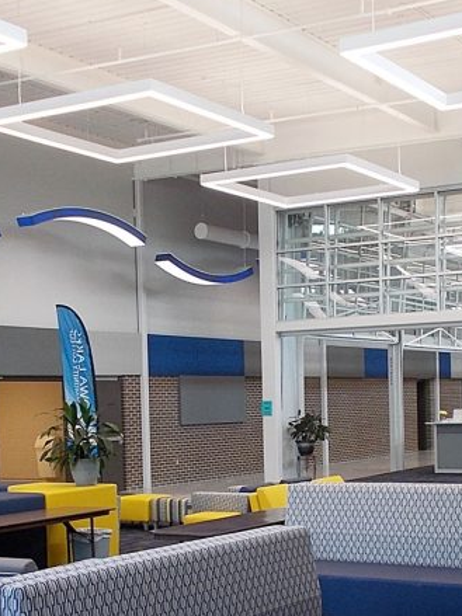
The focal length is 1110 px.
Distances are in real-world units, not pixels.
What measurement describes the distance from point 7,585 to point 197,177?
16.3 meters

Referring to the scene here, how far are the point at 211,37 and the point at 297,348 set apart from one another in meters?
7.22

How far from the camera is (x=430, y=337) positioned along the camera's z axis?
19.6m

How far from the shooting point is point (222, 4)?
11095 mm

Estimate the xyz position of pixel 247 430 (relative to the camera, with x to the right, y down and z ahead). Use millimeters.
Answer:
(325, 2380, 21479)

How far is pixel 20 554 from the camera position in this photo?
1046cm

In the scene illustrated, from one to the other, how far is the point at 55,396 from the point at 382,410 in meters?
7.96

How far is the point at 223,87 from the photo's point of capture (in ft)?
48.5

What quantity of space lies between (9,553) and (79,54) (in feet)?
19.7

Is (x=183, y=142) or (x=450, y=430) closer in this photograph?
(x=183, y=142)

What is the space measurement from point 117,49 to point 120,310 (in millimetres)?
6081

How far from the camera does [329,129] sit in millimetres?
17089

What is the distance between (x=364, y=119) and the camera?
1673 cm

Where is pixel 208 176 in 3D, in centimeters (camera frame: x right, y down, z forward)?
(-26, -160, 1401)

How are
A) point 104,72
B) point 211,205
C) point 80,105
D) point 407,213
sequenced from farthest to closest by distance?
1. point 211,205
2. point 407,213
3. point 104,72
4. point 80,105

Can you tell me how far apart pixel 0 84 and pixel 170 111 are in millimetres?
2520

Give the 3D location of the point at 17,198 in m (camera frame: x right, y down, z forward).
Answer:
(-3.03, -1.53, 16.44)

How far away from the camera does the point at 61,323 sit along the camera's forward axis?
14.3 metres

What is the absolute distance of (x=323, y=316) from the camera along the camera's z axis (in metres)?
18.1

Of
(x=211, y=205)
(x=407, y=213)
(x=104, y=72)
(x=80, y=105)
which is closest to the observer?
(x=80, y=105)

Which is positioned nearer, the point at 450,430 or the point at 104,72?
the point at 104,72

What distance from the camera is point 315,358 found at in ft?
63.8

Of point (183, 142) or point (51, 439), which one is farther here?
point (51, 439)
